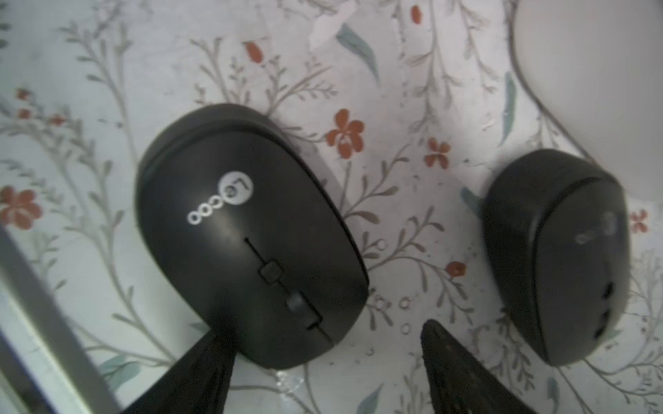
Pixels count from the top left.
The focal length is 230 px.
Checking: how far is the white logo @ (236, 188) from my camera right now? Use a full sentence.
The distance between the camera and the white logo @ (236, 188) comes out to 7.0 cm.
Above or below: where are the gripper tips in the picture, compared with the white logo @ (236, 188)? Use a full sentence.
In the picture, the gripper tips are below the white logo @ (236, 188).
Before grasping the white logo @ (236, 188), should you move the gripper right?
no
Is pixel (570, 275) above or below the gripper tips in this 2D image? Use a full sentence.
Pixel (570, 275) appears above the gripper tips in the 2D image.
